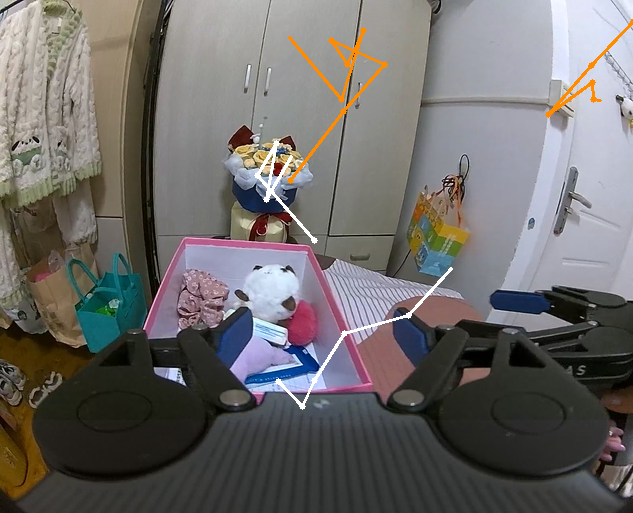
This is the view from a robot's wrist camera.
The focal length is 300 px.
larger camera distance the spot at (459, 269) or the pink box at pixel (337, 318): spot at (459, 269)
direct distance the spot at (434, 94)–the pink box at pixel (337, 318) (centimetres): 116.4
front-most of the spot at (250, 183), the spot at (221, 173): spot at (250, 183)
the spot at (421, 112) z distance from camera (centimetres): 120.0
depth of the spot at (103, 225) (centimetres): 100.4
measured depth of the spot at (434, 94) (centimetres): 109.4
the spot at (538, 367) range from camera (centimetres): 6.5
